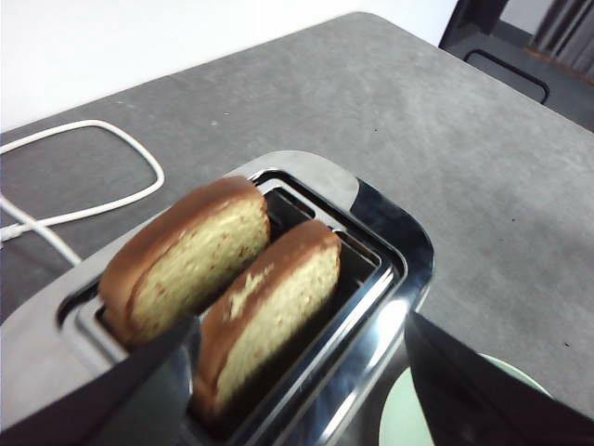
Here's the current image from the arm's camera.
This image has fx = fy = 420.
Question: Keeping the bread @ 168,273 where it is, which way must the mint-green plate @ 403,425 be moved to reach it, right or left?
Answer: Left

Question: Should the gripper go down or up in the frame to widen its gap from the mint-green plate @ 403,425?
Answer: Up

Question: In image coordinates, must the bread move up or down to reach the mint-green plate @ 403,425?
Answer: Down

